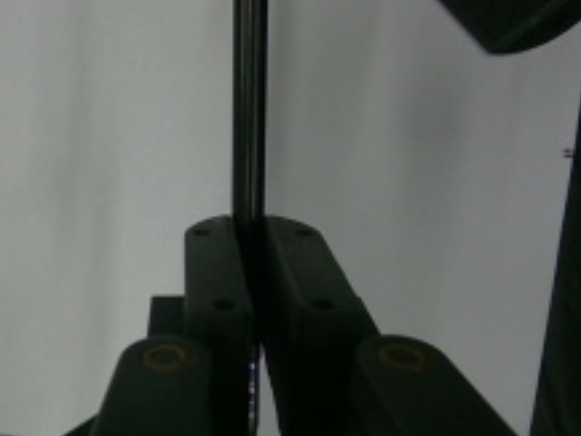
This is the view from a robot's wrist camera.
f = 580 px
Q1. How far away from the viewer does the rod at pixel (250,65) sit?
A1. 8.5 cm

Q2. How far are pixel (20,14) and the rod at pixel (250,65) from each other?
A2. 10.1 cm

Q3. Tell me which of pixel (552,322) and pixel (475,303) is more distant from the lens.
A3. pixel (552,322)

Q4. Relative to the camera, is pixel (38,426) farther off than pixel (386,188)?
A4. no

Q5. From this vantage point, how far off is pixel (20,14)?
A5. 15.2 cm

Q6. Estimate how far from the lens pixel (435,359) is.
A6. 6.9 cm

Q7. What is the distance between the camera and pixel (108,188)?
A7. 15.8 cm

